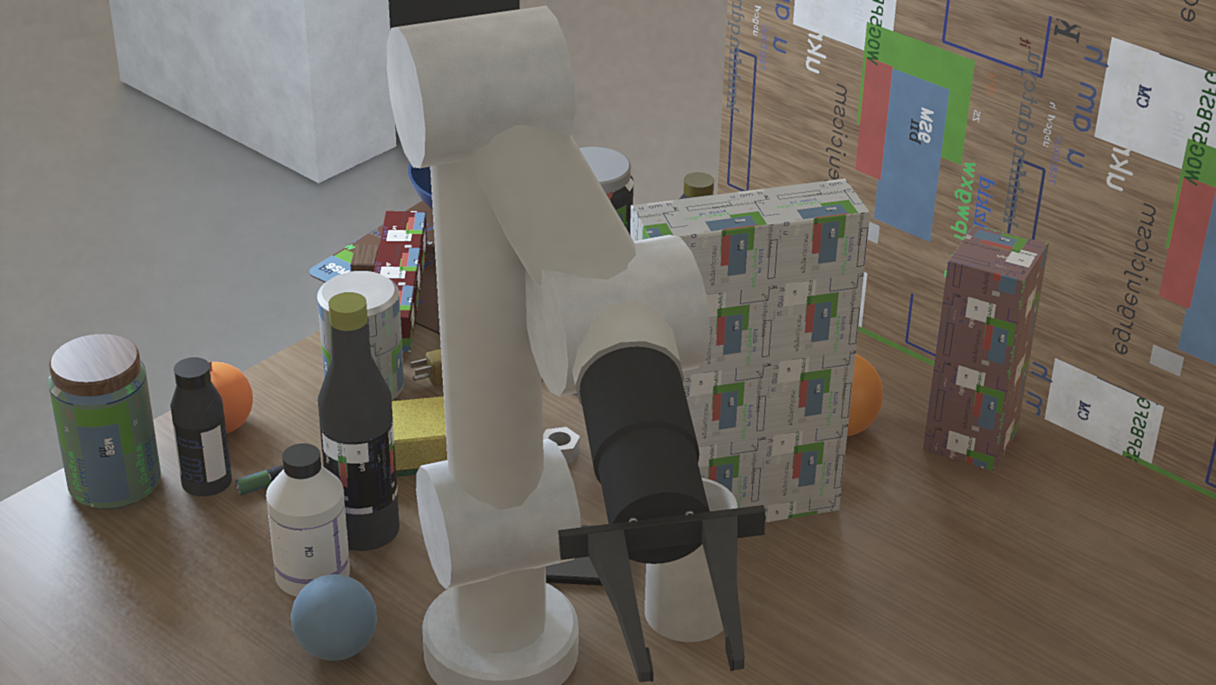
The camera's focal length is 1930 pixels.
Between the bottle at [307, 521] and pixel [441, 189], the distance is 0.38 metres.
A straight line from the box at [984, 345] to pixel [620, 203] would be 0.45 metres long.
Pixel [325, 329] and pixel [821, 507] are 0.48 metres apart.
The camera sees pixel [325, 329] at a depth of 1.75 metres.
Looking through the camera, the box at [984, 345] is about 1.66 metres away.
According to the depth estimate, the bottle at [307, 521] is 1.53 metres from the camera.
